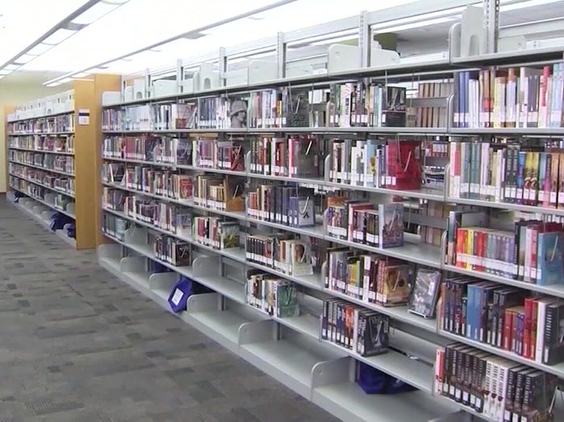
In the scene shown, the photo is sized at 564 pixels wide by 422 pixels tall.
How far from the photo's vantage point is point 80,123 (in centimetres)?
897

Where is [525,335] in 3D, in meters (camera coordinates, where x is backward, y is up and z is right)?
(-2.94, -0.57, 1.12)

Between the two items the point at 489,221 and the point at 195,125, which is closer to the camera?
the point at 489,221

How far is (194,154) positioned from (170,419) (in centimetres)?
270

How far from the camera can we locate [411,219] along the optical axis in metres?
4.01

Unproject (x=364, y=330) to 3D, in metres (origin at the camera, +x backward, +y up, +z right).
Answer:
(-3.86, -0.73, 0.50)

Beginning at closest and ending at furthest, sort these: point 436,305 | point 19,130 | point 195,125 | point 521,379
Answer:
1. point 521,379
2. point 436,305
3. point 195,125
4. point 19,130

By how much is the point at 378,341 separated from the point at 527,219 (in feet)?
3.93

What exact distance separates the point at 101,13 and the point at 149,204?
2080mm

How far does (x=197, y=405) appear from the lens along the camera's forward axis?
159 inches

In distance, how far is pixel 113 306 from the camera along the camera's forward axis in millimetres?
6293

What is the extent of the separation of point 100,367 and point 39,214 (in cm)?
865

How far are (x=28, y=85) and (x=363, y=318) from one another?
643 inches

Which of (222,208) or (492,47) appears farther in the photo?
(222,208)

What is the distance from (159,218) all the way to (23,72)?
35.6 ft

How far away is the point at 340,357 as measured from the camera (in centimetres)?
430

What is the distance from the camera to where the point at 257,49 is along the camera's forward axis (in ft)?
16.8

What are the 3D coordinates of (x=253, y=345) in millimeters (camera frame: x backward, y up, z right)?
(-4931, -1042, -219)

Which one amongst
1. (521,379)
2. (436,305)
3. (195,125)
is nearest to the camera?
(521,379)

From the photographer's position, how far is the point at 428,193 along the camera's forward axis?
3.43 meters

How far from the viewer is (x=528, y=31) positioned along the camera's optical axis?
29.2ft

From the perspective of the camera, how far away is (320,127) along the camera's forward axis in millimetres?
4160
